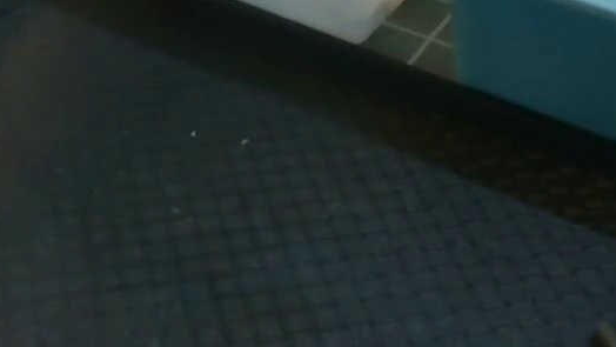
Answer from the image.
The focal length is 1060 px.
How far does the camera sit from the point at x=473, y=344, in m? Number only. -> 0.377
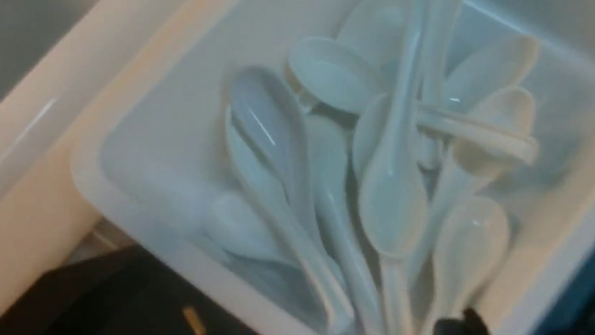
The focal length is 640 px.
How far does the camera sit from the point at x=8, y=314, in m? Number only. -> 0.352
